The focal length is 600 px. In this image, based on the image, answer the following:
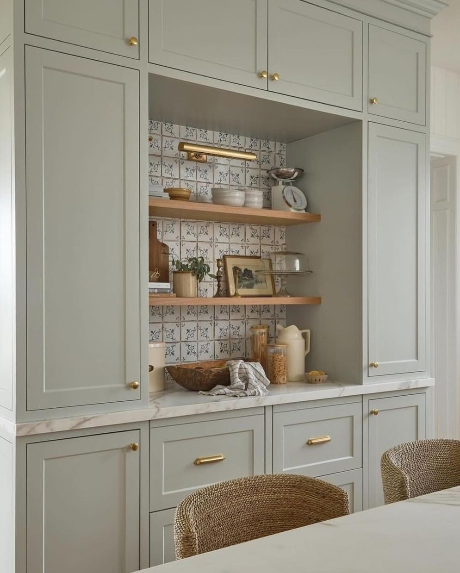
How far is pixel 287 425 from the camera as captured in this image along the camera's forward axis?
2.59 m

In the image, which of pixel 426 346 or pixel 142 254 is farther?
pixel 426 346

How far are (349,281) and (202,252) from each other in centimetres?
73

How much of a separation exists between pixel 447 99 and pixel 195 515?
368cm

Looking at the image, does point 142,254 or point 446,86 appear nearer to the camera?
point 142,254

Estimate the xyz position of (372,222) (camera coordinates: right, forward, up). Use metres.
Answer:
(0.68, 2.87, 0.31)

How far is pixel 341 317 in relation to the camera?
2937 millimetres

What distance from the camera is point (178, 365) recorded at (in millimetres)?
2759

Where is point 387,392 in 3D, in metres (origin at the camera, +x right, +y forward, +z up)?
(0.77, 2.93, -0.52)

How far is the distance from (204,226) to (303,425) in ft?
3.52

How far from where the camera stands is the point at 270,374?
2.85 meters

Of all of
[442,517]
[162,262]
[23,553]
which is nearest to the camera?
[442,517]

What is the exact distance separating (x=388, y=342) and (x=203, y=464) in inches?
45.1

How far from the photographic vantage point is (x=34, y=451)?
76.9 inches

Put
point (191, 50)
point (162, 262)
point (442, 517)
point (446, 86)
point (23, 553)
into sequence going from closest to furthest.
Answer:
point (442, 517) → point (23, 553) → point (191, 50) → point (162, 262) → point (446, 86)

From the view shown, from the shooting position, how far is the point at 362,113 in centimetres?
282

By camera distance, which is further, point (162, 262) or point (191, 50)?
point (162, 262)

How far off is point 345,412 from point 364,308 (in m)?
0.49

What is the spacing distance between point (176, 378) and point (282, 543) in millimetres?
1496

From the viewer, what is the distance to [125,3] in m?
2.13

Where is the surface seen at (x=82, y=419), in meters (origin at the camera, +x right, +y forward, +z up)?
(-0.50, 2.02, -0.45)

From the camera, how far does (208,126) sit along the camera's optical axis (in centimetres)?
290

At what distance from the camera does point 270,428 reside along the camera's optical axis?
2530 mm
